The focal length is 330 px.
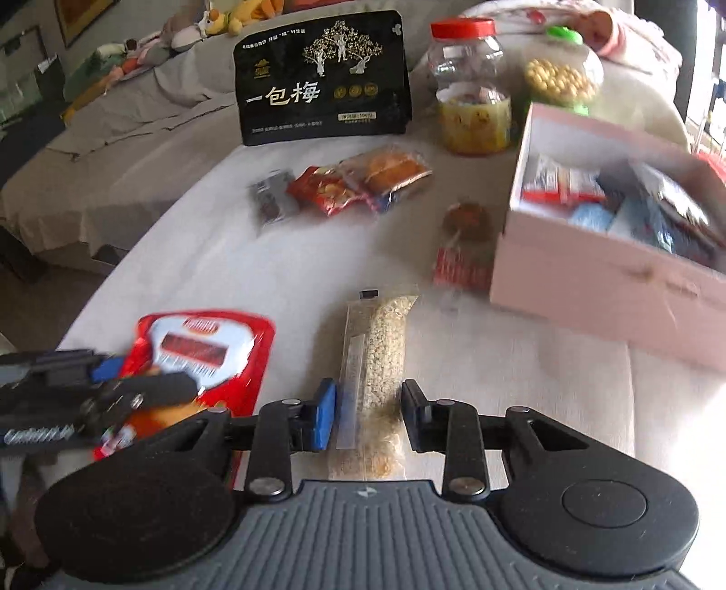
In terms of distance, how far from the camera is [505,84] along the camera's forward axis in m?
0.267

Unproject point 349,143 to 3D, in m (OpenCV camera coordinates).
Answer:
(-0.021, -0.193, 0.373)

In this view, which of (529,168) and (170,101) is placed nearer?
(529,168)

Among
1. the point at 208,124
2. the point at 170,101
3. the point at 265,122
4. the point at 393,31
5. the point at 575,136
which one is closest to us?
the point at 575,136

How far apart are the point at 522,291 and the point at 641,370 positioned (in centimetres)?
9.0

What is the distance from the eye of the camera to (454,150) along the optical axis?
32.3cm

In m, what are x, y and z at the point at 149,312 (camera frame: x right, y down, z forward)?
(-0.181, 0.006, 0.240)

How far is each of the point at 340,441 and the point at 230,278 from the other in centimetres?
17.4

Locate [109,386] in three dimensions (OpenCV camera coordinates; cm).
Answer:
(-12.2, 3.9, 12.2)

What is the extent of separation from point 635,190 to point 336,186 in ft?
0.893

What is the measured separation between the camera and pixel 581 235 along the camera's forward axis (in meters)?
0.133

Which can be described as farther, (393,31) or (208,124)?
(208,124)

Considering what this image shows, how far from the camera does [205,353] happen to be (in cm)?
17.9

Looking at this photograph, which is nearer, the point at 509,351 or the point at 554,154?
the point at 509,351

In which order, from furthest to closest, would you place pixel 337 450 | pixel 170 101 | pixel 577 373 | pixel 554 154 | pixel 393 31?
pixel 170 101 → pixel 393 31 → pixel 554 154 → pixel 577 373 → pixel 337 450

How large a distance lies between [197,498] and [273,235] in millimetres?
252

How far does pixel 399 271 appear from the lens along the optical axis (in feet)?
0.743

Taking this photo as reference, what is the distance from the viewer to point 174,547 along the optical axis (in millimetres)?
34

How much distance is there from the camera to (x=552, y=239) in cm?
14.3

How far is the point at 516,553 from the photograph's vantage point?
3.7cm

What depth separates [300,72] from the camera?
0.352 m

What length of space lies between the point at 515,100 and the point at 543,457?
13.77 inches

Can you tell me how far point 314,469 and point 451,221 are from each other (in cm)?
19.7
